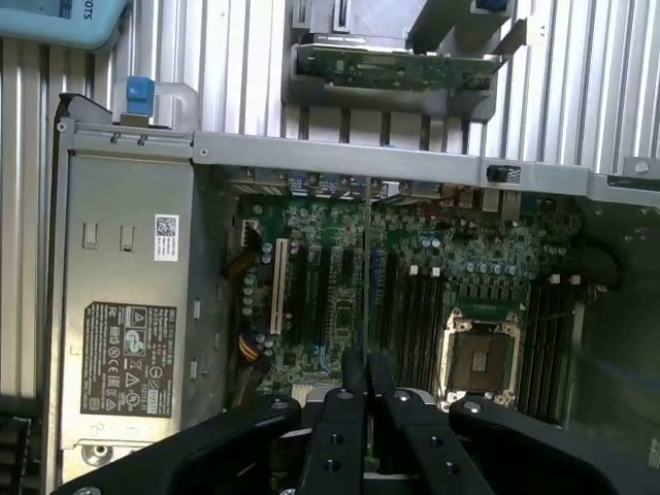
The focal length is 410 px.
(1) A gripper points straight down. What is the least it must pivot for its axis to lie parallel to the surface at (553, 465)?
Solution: Approximately 29 deg
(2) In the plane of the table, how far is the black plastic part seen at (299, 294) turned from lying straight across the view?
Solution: Approximately 87 deg
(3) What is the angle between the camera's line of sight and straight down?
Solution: Approximately 5 deg
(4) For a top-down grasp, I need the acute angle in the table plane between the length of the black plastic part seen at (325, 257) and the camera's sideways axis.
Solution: Approximately 86 deg
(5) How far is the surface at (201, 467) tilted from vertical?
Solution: Approximately 35 deg
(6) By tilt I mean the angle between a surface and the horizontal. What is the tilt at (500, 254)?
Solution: Approximately 0 deg
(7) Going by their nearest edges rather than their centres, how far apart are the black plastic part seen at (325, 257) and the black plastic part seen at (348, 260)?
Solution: Approximately 10 millimetres
